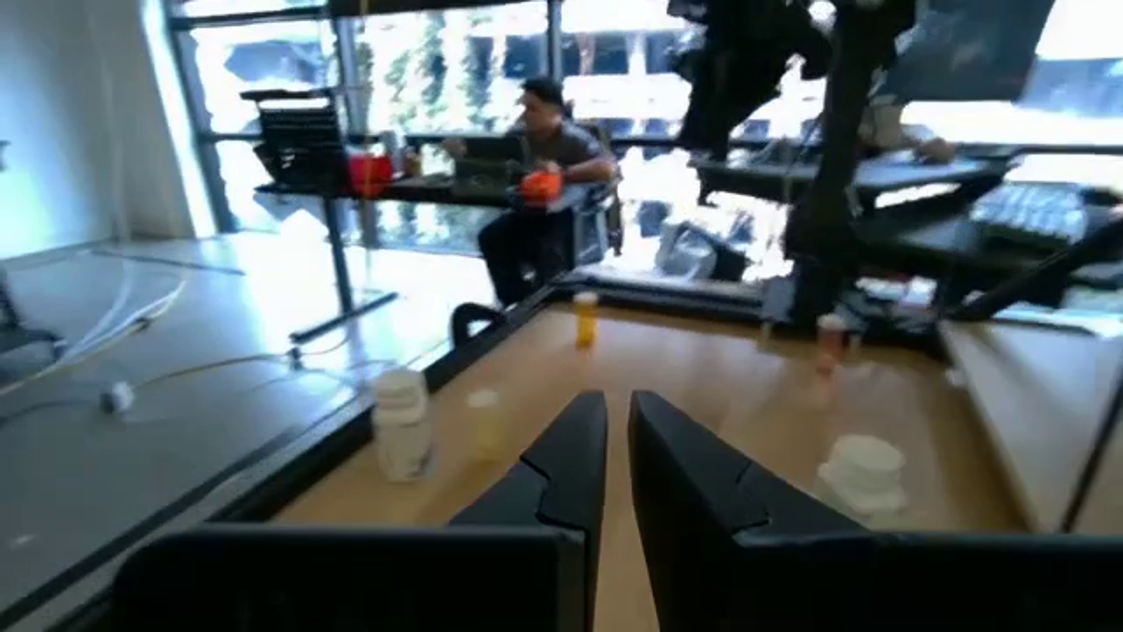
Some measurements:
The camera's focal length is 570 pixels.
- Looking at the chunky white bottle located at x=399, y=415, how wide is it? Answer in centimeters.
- 4 centimeters
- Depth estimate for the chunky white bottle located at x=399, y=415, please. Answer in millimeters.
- 451 millimeters
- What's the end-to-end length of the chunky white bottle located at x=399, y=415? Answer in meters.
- 0.09 meters
